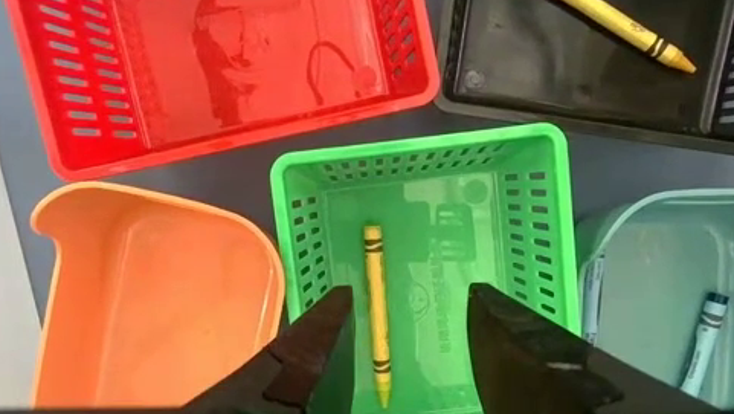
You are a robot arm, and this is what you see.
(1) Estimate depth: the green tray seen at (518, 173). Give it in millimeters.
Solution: 222mm.
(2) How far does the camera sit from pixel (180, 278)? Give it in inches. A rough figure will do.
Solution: 10in.
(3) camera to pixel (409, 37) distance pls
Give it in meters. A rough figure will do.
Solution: 0.20m.
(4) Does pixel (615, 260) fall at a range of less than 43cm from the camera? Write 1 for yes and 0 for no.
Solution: 1
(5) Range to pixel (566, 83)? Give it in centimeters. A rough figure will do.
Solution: 24cm.
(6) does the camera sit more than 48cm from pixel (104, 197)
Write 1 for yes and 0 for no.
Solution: 0
